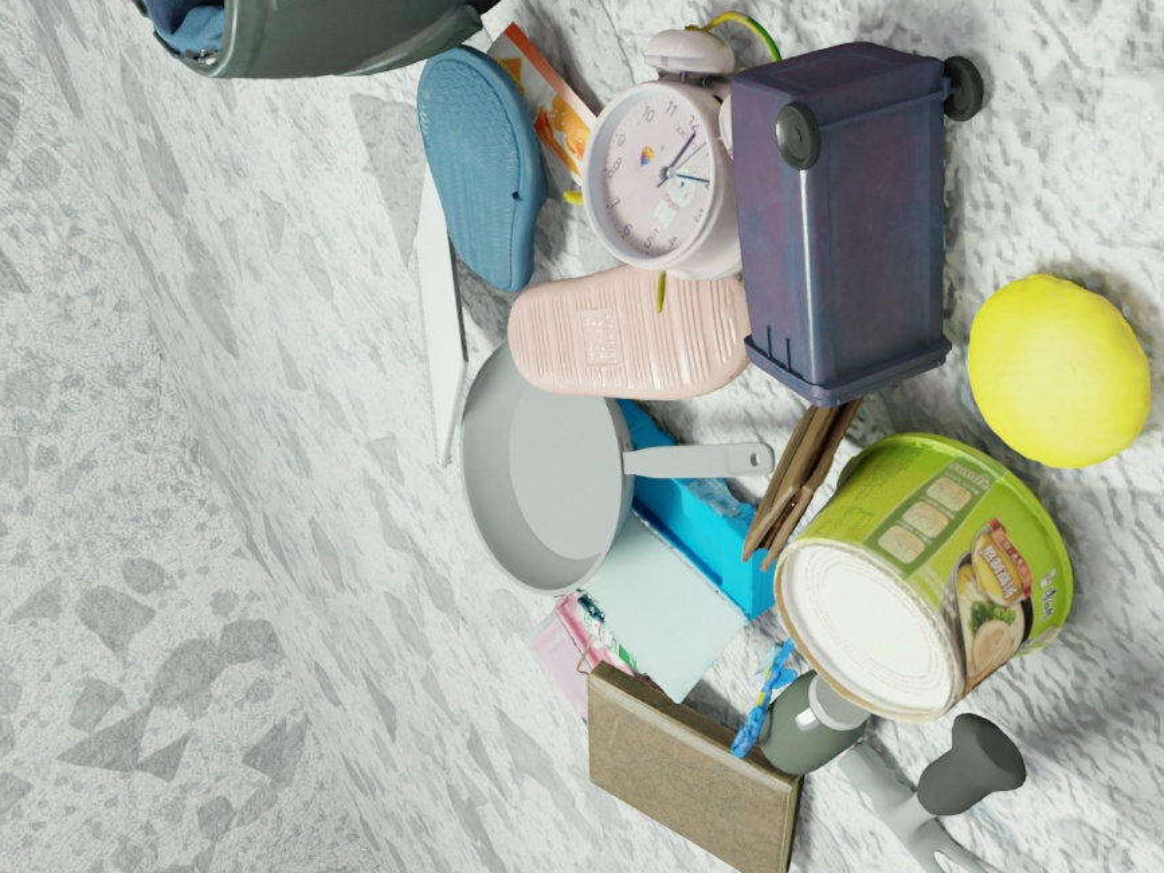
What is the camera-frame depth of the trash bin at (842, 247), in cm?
60.9
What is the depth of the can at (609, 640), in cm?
110.1
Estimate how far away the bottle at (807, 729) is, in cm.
87.9
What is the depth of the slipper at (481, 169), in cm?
89.2
